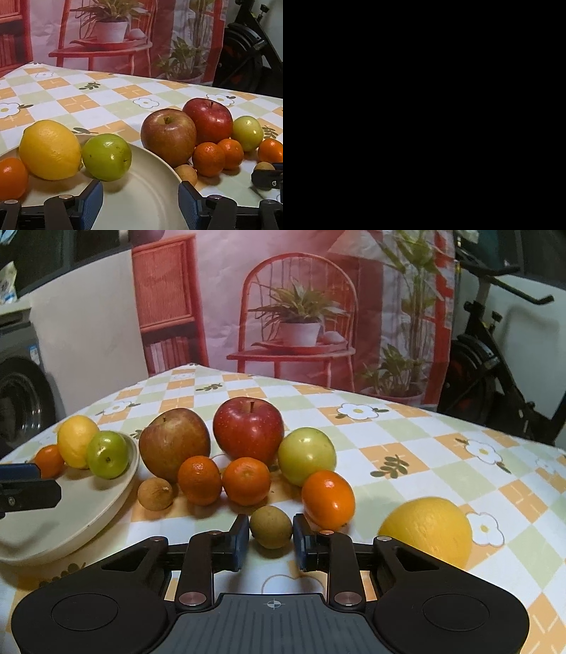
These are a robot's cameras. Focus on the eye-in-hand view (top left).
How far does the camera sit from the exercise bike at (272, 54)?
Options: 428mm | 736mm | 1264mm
1264mm
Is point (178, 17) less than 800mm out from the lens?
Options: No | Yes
No
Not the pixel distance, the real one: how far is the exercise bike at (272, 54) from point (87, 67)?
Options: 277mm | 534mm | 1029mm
1029mm
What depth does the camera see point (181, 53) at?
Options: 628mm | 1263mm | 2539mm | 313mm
1263mm
